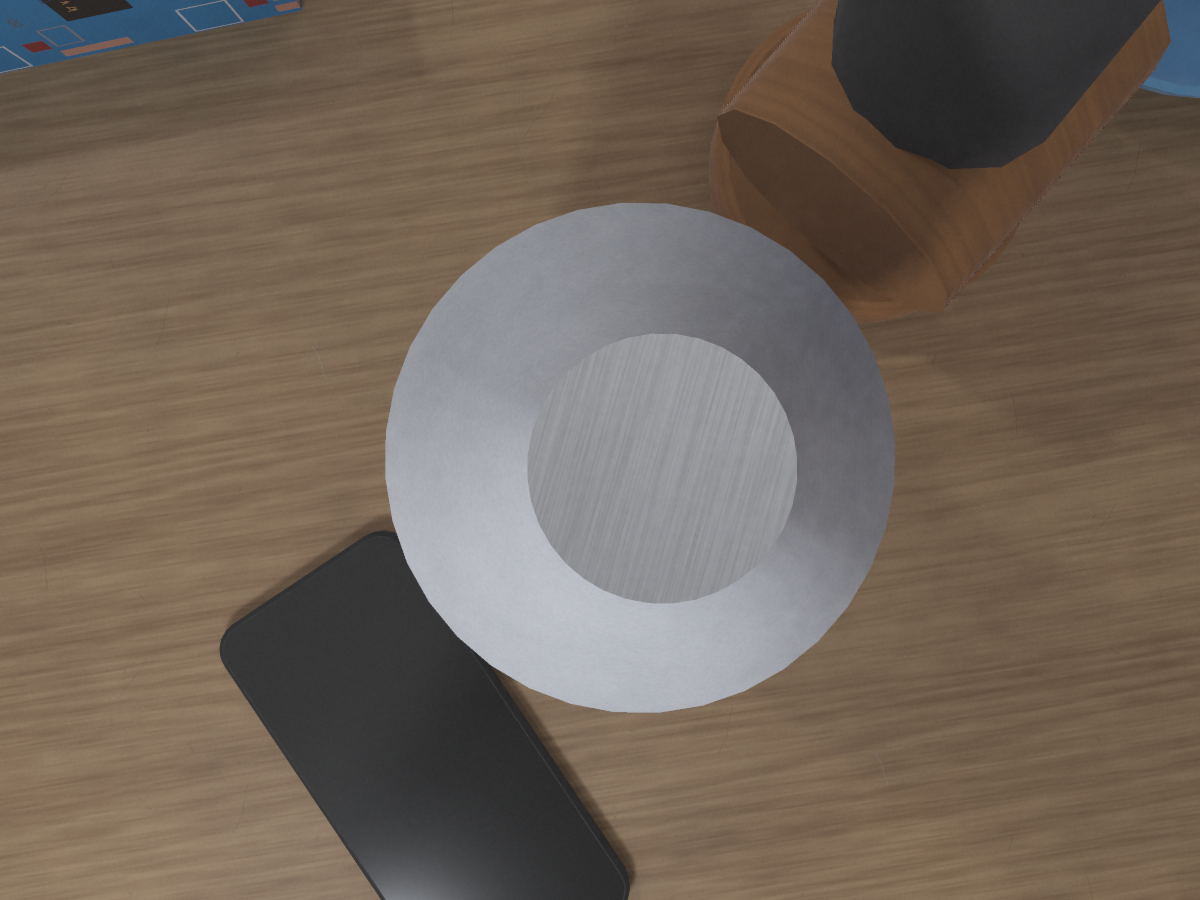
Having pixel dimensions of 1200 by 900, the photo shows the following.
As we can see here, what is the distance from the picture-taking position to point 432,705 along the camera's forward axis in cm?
44.6

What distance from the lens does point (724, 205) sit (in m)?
0.421

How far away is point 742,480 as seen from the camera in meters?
0.142

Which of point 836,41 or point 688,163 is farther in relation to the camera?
point 688,163

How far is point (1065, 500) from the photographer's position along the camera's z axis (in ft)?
1.487

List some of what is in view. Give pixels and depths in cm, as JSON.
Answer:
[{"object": "bottle", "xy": [640, 457], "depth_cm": 14.2}]

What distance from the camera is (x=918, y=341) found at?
0.453 metres

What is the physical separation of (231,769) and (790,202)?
27.5cm

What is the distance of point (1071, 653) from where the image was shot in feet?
1.488

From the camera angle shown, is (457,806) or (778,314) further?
(457,806)

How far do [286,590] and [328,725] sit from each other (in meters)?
0.049

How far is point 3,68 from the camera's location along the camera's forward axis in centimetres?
44.7

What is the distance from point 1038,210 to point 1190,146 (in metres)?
0.058

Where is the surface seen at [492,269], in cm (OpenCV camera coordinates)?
(-1.8, -3.0, 21.3)

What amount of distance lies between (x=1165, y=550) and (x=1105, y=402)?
0.186ft

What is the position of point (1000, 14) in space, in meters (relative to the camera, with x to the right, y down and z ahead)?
(0.070, -0.076, 0.224)

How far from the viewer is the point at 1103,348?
453 mm

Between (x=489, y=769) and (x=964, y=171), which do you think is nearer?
(x=964, y=171)
